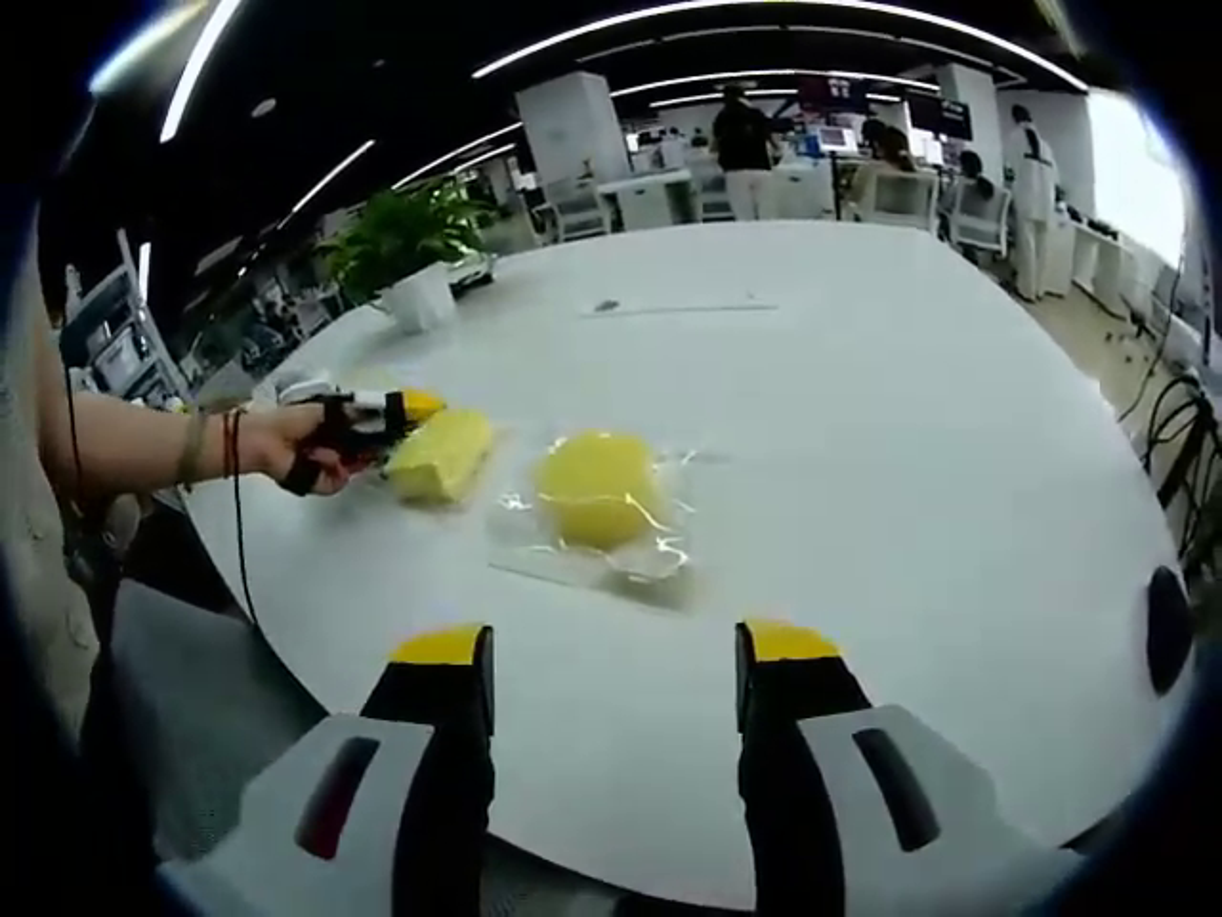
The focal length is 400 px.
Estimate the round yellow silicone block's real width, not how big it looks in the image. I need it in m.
0.072 m
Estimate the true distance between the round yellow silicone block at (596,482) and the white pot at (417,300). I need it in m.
0.703 m
